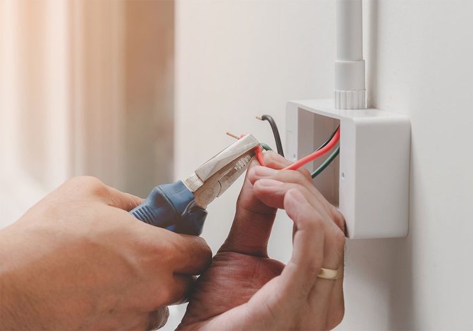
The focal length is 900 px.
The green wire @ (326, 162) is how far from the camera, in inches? approx. 26.4 in
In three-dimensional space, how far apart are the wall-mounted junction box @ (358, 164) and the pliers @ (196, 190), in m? approx. 0.116 m
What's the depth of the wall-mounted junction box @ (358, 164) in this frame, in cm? approx. 60.6 cm
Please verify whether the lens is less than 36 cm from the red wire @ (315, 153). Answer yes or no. no
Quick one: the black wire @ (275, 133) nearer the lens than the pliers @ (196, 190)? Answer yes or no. no
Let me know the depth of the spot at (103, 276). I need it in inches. approx. 23.8 in
